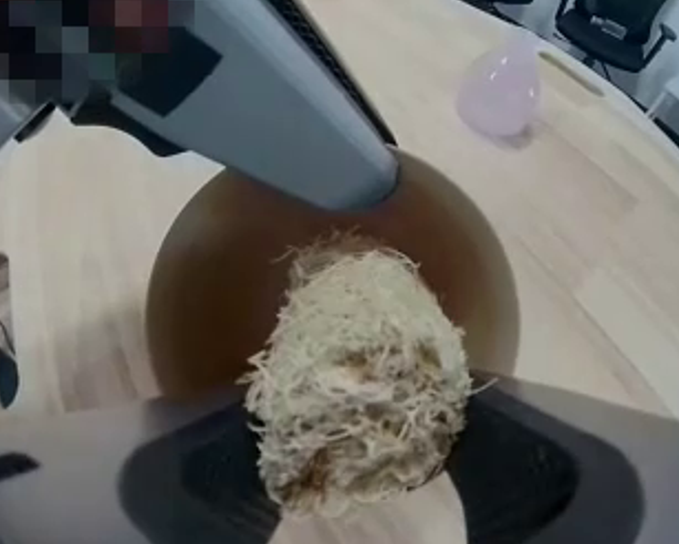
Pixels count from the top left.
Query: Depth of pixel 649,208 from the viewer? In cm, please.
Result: Pixel 649,208 sits about 24.1 centimetres away.
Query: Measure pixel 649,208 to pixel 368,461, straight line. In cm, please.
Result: Roughly 34.6 centimetres in a straight line.
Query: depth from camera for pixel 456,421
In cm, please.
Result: Maybe 8.8 centimetres.
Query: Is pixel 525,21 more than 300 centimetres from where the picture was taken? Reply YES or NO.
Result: NO
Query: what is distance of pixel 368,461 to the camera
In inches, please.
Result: Close to 3.5 inches.
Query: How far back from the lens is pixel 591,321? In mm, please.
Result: 195 millimetres or so.
